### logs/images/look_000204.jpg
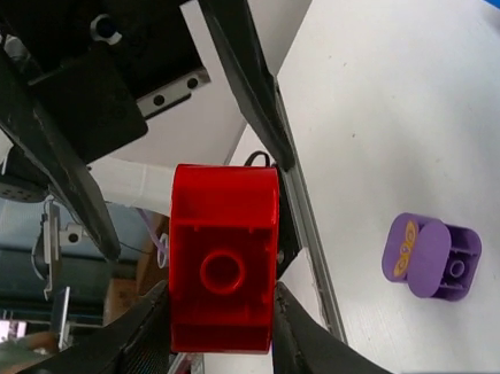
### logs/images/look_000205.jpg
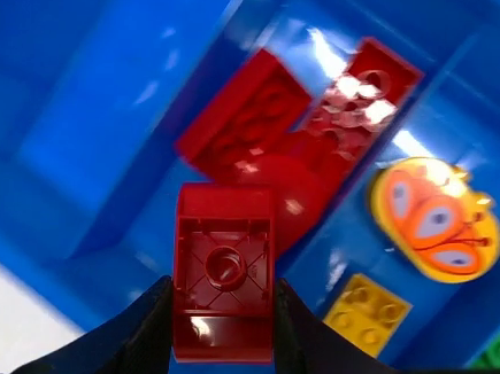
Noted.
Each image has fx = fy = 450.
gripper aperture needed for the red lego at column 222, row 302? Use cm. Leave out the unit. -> 3.1
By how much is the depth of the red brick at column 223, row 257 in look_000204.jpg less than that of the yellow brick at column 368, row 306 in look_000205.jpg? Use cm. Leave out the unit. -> 8.9
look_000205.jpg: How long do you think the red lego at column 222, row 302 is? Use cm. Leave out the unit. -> 5.6
